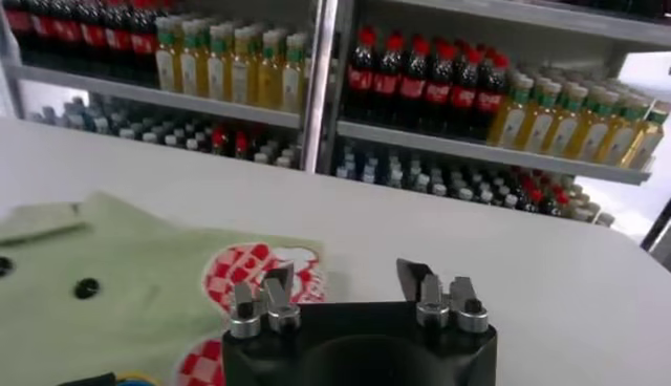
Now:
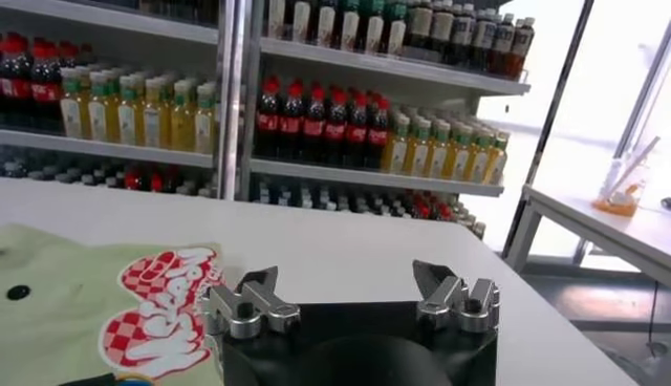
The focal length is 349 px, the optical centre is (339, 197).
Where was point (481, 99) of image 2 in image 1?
[629, 56]
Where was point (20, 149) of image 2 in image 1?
[124, 101]
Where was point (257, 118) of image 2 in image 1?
[348, 74]
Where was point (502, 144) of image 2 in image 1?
[659, 117]
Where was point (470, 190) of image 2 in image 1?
[600, 174]
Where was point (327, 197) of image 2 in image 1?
[419, 168]
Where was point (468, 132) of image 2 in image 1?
[611, 100]
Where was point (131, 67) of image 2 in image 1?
[222, 16]
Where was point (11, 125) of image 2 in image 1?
[115, 77]
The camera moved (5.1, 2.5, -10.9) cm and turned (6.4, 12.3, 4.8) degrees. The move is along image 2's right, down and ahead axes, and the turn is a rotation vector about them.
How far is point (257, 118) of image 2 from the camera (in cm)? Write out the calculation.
In image 1: (348, 74)
Lens distortion: small
Corrected for the turn = (348, 74) rotated by (-6.4, -12.3, -4.8) degrees = (265, 117)
Shift in x = 265 - 257 = 8 px, too small to triangulate
Depth ≈ 107.2 cm
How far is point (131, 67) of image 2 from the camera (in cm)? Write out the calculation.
In image 1: (222, 16)
Lens distortion: small
Corrected for the turn = (222, 16) rotated by (-6.4, -12.3, -4.8) degrees = (125, 61)
Shift in x = 125 - 131 = -6 px, too small to triangulate
Depth ≈ 120.2 cm
